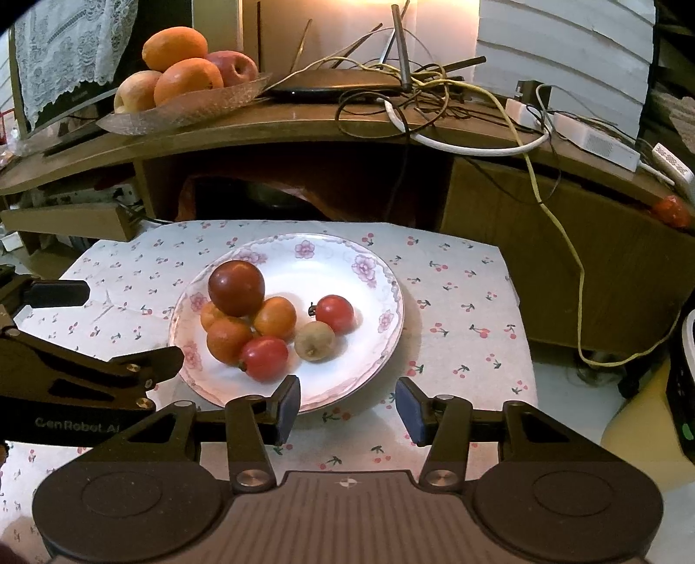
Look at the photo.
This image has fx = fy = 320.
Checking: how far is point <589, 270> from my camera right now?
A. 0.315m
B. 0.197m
A
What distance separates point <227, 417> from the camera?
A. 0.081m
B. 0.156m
A
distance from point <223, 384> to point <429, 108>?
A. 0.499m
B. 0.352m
B
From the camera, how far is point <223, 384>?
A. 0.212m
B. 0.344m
A
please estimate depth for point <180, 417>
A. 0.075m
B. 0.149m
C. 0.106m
A
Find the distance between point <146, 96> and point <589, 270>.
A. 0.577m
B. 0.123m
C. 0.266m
A
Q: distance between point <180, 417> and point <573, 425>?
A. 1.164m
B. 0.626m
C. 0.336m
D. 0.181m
B
